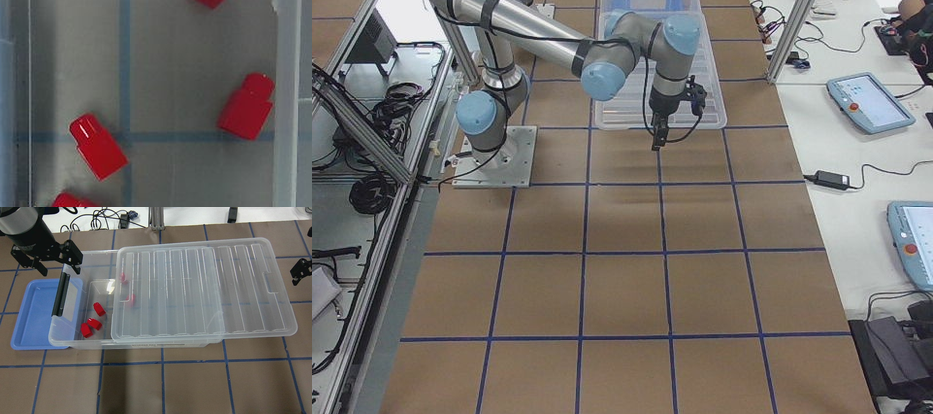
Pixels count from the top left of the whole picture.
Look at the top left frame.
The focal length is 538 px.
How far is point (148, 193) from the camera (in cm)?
50.7
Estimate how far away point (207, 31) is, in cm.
49.2
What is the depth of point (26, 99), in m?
0.498
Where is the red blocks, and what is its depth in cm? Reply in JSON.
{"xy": [97, 144], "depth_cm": 46.6}
